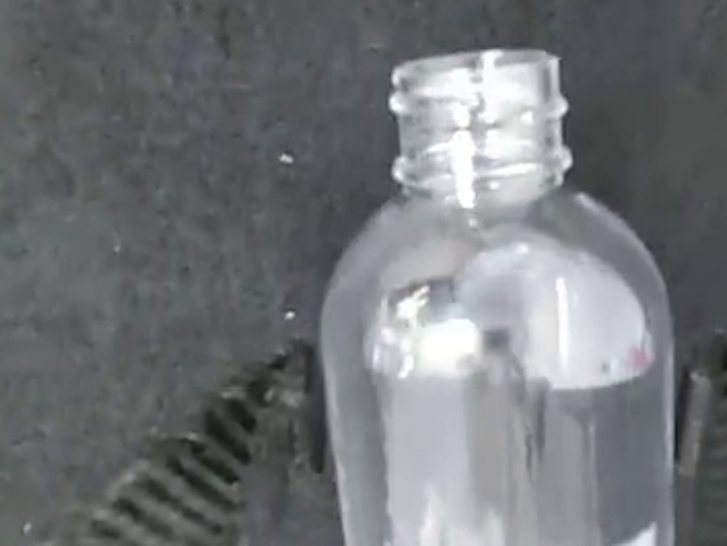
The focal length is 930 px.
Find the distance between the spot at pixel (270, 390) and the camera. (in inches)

4.6 inches

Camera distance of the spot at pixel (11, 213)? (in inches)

4.9 inches

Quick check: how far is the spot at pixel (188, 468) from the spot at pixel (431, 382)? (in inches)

1.2 inches

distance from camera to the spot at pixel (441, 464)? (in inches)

4.5 inches

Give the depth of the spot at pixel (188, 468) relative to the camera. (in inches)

4.2 inches

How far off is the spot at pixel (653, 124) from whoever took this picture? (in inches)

4.9 inches

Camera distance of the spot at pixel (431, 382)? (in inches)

4.5 inches

